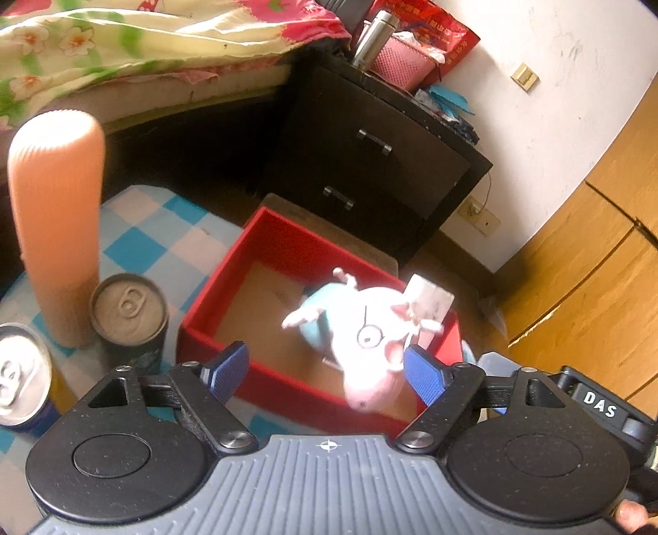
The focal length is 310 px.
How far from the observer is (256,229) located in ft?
1.075

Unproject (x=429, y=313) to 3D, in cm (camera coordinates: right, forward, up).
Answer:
(12.2, 35.5, -4.2)

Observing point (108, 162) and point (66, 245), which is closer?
point (66, 245)

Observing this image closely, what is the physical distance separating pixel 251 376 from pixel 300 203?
2.323ft

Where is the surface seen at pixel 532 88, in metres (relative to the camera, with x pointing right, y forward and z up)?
(0.727, 0.752, 0.673)

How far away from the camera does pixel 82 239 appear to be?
133 millimetres

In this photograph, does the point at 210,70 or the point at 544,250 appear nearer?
the point at 210,70

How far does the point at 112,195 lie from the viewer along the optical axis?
0.323 meters

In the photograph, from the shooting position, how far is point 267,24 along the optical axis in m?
0.469

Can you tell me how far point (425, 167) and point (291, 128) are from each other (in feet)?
1.172

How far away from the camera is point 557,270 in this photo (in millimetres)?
808

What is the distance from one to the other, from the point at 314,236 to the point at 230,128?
0.428 meters

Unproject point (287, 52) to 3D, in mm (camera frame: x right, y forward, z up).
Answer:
(-92, 558, 513)

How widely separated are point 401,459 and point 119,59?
431 millimetres

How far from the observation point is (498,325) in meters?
0.986

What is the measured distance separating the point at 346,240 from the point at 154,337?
0.406 meters

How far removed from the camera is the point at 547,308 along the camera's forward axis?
77.4 centimetres

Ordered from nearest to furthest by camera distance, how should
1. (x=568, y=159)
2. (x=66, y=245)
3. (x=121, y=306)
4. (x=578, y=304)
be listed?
(x=66, y=245), (x=121, y=306), (x=578, y=304), (x=568, y=159)

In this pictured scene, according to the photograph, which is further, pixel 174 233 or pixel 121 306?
pixel 174 233

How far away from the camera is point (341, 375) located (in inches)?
12.52

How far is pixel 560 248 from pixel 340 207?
2.531 ft

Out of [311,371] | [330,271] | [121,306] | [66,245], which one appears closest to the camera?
[66,245]

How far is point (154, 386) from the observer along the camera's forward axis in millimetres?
83
